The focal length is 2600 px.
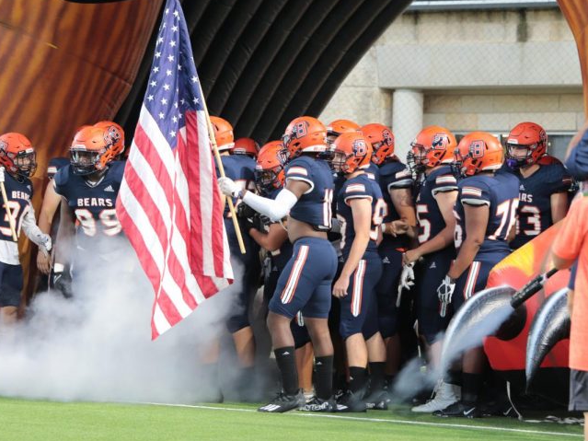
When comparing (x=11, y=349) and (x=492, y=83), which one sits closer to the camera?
(x=11, y=349)

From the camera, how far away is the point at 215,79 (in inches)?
1095

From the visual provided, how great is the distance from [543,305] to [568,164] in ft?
21.9

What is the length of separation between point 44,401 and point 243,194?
1.89 m

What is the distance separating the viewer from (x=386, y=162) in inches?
786

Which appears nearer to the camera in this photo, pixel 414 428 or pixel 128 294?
pixel 414 428

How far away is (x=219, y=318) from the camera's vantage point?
18.7 metres

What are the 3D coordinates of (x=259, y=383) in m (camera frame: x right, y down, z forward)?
(-0.25, 1.17, 18.75)

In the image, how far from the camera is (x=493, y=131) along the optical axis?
43.1 meters

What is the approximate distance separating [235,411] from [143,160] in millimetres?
1714

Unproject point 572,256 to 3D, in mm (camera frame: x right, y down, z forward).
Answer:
(1032, 133, 9623)

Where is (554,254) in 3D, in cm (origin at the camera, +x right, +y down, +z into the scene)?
(97, 13, 972)

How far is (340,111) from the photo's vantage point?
43.9m

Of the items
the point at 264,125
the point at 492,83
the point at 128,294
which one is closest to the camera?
the point at 128,294

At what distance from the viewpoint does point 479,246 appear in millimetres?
17310

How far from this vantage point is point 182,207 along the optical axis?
17.0 m

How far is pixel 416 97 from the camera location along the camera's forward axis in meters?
43.4

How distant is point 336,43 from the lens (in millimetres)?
29750

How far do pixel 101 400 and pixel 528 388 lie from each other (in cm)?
313

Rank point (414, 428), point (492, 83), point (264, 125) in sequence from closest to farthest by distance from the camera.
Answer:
1. point (414, 428)
2. point (264, 125)
3. point (492, 83)

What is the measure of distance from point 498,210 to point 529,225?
83 cm

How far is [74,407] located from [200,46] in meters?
11.1
